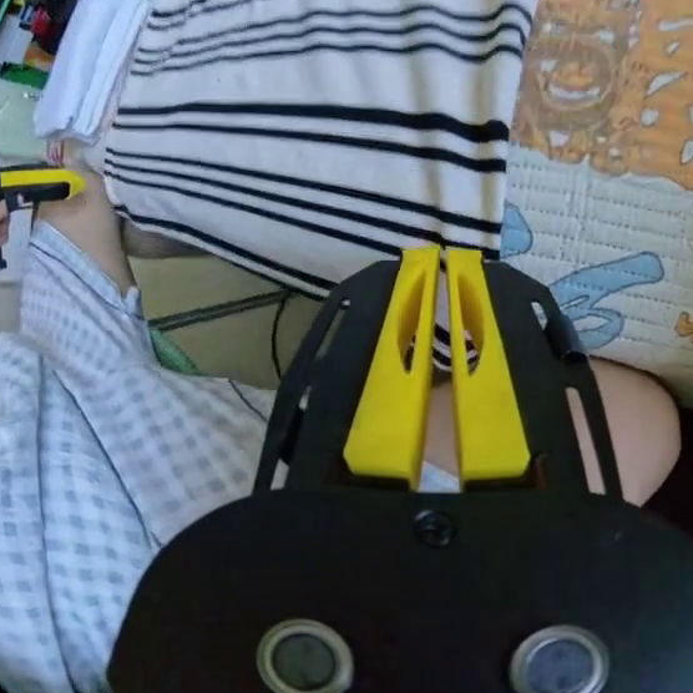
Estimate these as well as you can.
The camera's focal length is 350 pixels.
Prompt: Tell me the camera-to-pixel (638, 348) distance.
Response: 16.4 centimeters

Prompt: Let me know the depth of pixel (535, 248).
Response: 17.9 centimeters

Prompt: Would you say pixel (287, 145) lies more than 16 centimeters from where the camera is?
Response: yep

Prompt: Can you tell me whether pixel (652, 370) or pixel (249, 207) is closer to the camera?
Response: pixel (652, 370)

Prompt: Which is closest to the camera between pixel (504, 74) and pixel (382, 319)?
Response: pixel (382, 319)

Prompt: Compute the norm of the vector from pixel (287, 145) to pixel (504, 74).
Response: 17.7 centimeters

